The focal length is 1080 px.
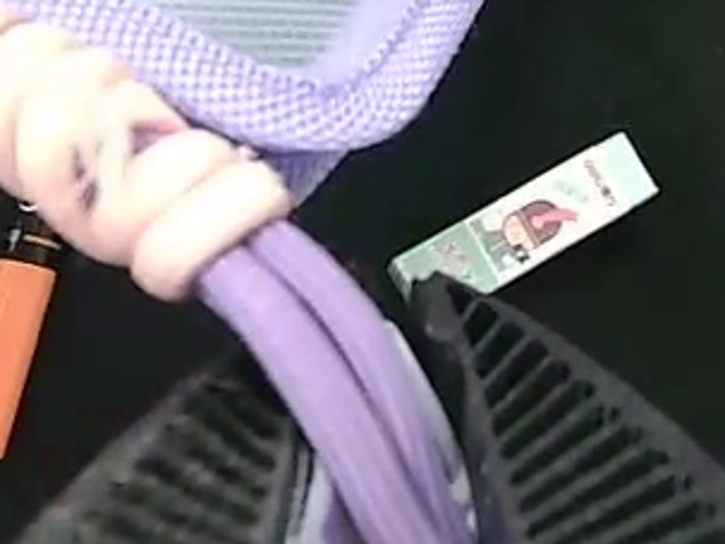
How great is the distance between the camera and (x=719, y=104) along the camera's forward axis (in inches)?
9.75

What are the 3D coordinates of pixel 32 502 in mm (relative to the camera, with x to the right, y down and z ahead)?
(-64, 45, 229)

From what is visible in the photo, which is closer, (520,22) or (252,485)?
(252,485)

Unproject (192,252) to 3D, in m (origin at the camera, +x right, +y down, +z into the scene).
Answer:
(-0.016, -0.002, 0.107)

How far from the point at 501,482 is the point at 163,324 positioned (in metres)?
0.144

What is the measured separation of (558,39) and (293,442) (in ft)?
0.538

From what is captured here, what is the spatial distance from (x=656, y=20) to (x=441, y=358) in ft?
0.527

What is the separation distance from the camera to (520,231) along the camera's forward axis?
22.9cm

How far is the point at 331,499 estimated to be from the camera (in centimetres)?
11.0

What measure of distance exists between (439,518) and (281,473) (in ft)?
0.054

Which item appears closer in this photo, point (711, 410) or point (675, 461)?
point (675, 461)

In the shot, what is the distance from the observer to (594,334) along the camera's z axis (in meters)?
0.237

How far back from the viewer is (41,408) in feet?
0.759

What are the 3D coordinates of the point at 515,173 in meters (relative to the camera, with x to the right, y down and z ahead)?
(0.035, -0.022, 0.243)

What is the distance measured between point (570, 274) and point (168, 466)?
149 mm

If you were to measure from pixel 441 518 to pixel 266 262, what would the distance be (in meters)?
0.031

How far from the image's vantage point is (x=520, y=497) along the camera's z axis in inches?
3.90

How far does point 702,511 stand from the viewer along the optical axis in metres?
0.092

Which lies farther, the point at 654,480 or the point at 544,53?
the point at 544,53

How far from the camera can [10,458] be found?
23.0cm

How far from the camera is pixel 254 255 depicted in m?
0.112
